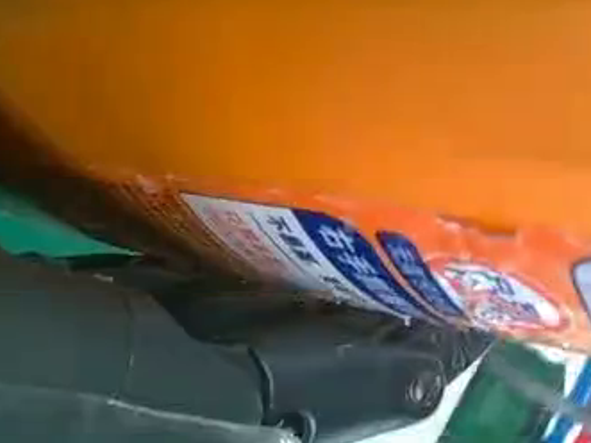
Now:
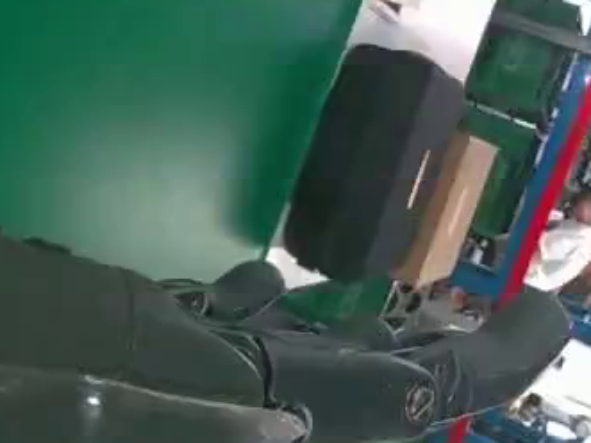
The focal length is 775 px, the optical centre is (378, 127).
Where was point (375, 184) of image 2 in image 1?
out of view
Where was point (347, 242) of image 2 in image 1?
out of view
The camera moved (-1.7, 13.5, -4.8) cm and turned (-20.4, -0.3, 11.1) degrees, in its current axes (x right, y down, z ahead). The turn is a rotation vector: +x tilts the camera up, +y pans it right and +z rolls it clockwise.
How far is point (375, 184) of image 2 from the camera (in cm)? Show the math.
In image 1: out of view, so can't triangulate
Estimated depth ≈ 84.9 cm
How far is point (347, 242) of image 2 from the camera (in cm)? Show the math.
In image 1: out of view, so can't triangulate
Estimated depth ≈ 84.5 cm
